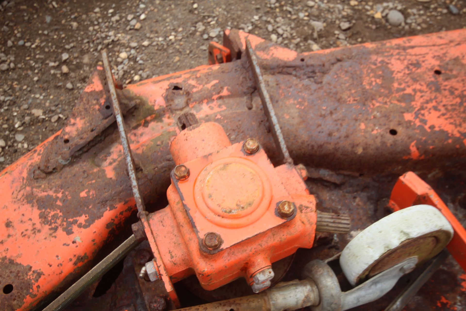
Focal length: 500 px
The width across the orange metal cover seen at (232, 194) works out to 0.13 meters.
The white plastic roller wheel seen at (395, 242) has a depth from the camera of 0.68 meters.
The longest side of the white plastic roller wheel seen at (395, 242) is approximately 0.16 meters.
Along the camera's viewing axis, the orange metal cover seen at (232, 194) is 0.64 meters out.
The vector from the orange metal cover seen at (232, 194) to the white plastic roller wheel seen at (395, 242) has a length of 0.24 meters.
